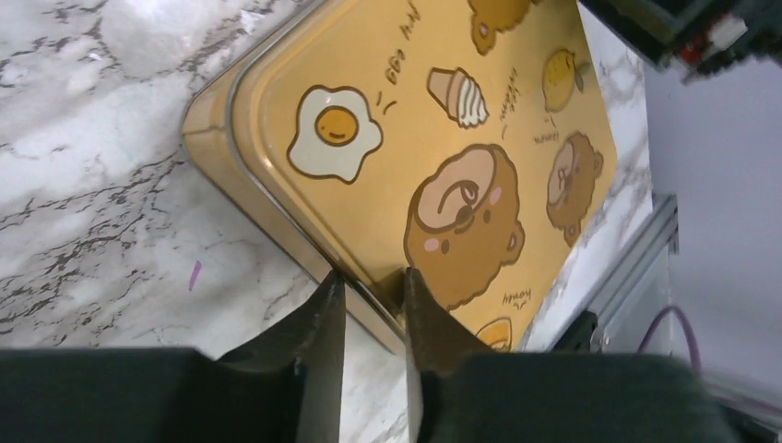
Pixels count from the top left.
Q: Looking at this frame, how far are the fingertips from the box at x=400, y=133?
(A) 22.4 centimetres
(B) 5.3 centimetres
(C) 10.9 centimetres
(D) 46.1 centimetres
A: (B)
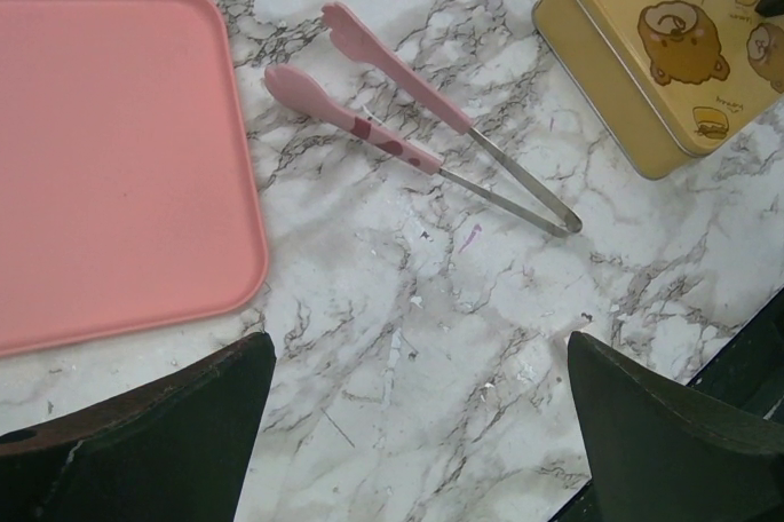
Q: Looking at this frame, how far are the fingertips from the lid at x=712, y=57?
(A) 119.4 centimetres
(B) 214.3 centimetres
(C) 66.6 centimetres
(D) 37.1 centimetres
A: (D)
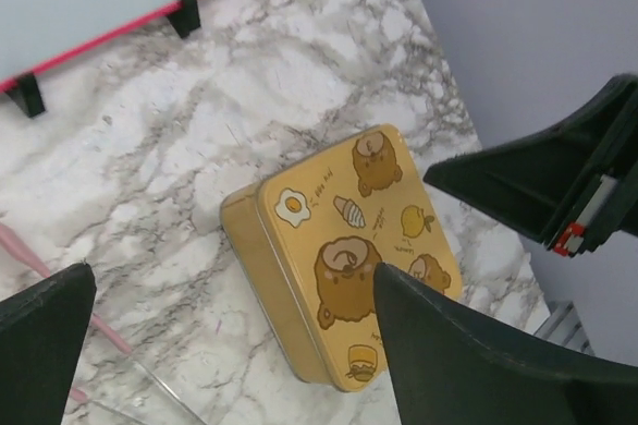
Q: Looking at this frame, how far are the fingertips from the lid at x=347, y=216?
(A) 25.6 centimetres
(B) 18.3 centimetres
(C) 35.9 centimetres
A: (A)
